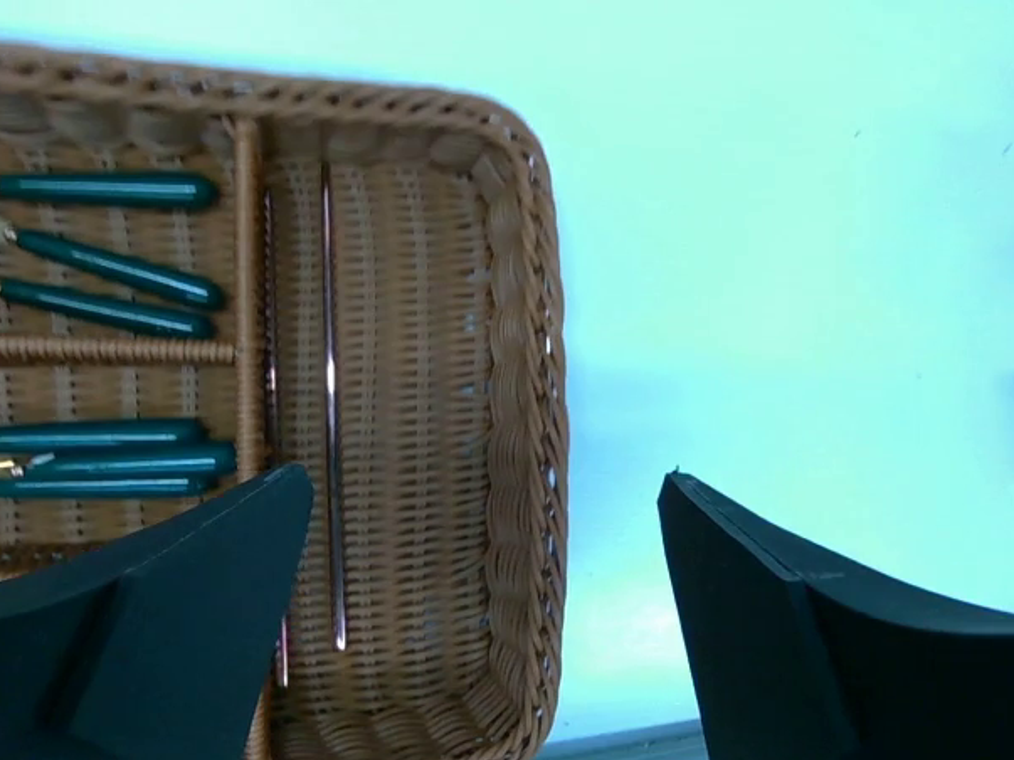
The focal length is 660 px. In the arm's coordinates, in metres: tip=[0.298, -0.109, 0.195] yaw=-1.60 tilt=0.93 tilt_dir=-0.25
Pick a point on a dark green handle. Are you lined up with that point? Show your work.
Dark green handle: at (145, 276)
Where the gripper would land if lowered vertically: (393, 447)
Gap right in the picture ~ -0.107 m
Gap up in the picture ~ 0.075 m
Picture right, in the arm's axes = (cos(yaw), sin(yaw)) = (cos(-1.60), sin(-1.60)) = (-0.029, -1.000)
Picture up, in the arm's axes = (-sin(yaw), cos(yaw)) = (1.000, -0.029)
Move = gap right * picture right + gap up * picture up = -0.107 * (-0.029, -1.000) + 0.075 * (1.000, -0.029) = (0.078, 0.105) m
Target = tip + move = (0.298, -0.109) + (0.078, 0.105) = (0.376, -0.004) m
Length of the move = sqrt(0.078**2 + 0.105**2) = 0.131 m
Lined up (within 0.02 m)? 0.131 >= 0.02, so no
